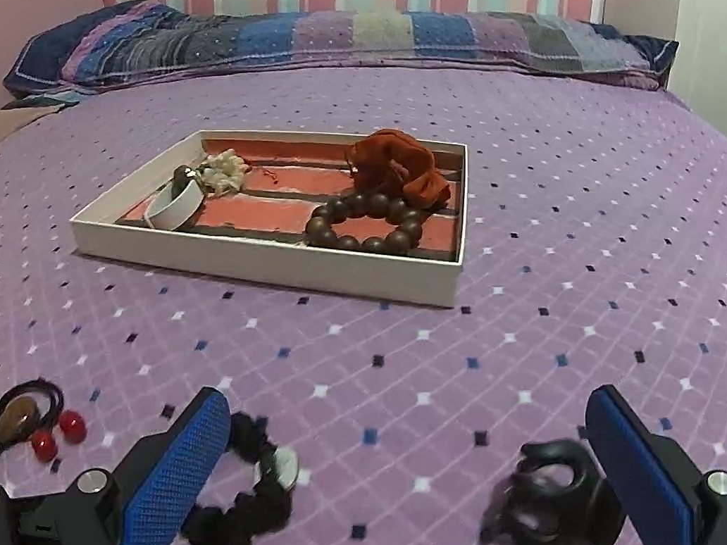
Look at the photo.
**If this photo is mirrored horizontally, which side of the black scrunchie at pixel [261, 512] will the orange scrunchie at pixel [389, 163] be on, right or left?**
left

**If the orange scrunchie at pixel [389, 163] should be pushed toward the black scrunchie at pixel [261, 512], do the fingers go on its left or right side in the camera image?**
right

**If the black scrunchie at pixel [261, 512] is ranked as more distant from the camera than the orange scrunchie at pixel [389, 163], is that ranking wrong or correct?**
wrong

